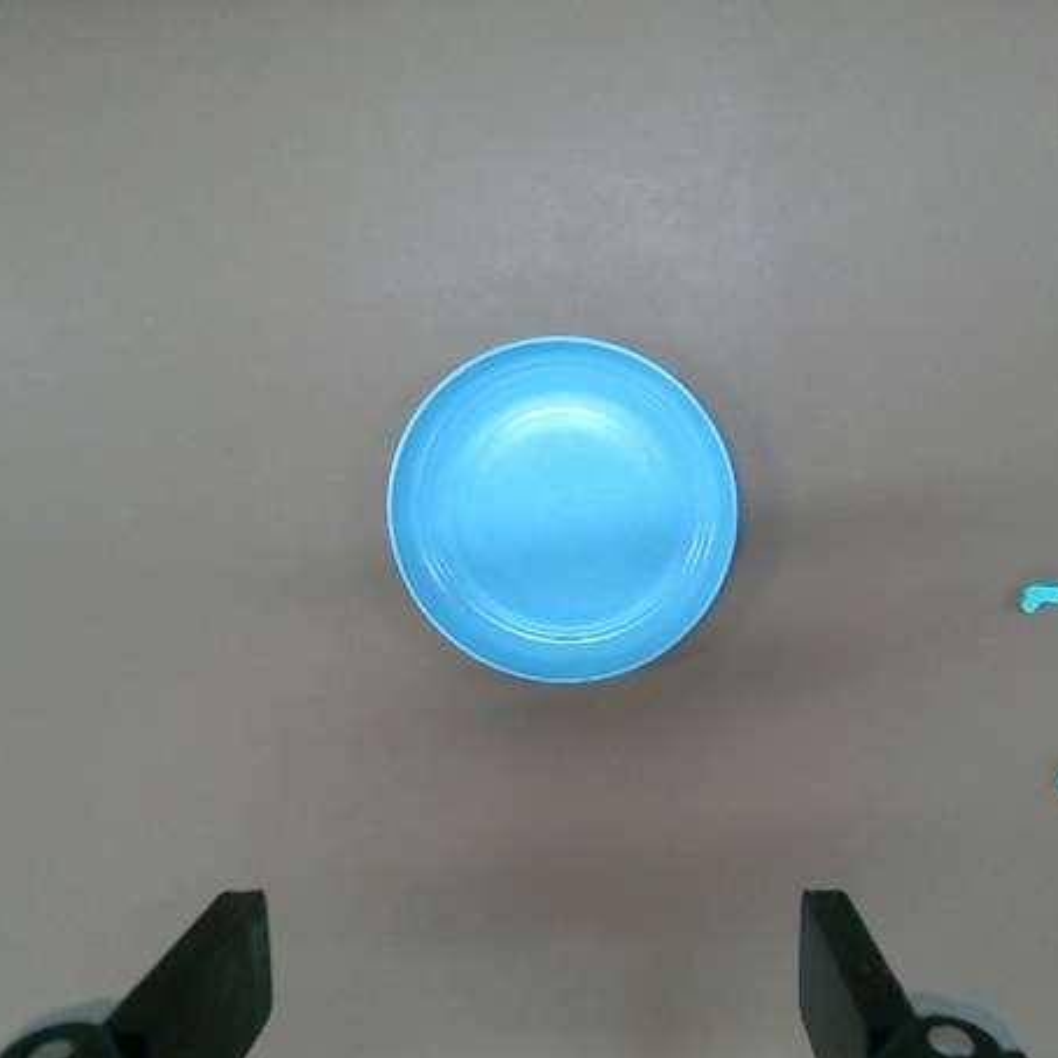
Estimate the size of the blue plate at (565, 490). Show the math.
True size ~ 19.4 cm
Edges: (390, 510), (735, 510)
Size in the image = 735 - 390 = 345 px
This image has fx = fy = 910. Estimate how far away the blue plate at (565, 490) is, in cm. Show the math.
Distance = focal length * true size / size in the image = 910 * 19.4 / 345 = 51.2 cm
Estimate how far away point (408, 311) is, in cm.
50.8
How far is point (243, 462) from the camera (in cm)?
53.2
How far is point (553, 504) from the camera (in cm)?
52.3
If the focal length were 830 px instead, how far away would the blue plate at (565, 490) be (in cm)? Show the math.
Distance = focal length * true size / size in the image = 830 * 19.4 / 345 = 46.7 cm
